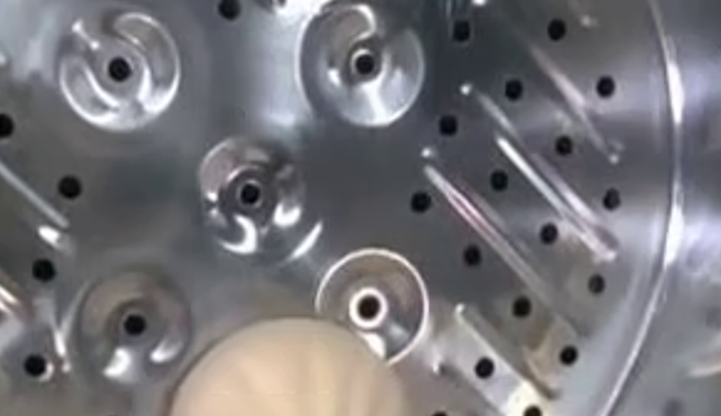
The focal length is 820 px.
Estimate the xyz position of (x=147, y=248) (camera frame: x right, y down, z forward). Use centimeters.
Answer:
(-6.3, 1.2, 23.5)

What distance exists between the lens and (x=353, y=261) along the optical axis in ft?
0.84

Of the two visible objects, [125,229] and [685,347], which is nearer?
[125,229]

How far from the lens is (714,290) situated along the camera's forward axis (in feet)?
0.86

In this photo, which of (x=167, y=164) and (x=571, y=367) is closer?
(x=167, y=164)

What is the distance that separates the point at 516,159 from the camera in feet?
0.89

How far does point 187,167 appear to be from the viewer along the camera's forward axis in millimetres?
237

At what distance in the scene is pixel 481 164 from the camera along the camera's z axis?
26.7 centimetres

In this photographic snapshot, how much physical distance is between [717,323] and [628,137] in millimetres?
66

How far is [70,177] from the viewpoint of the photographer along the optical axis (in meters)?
0.23

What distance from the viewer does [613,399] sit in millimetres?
277

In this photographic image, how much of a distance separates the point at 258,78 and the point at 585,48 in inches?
4.22

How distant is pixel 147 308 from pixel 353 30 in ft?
0.34

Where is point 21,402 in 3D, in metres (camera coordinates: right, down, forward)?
(-0.100, 0.057, 0.227)

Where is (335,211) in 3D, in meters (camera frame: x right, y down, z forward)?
(-0.008, 0.002, 0.252)

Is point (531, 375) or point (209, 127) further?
point (531, 375)

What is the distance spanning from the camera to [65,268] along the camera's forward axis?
0.750 feet

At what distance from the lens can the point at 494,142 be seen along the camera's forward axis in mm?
269

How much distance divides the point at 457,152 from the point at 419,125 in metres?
0.01

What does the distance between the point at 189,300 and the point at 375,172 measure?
69 millimetres

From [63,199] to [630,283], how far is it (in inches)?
7.33
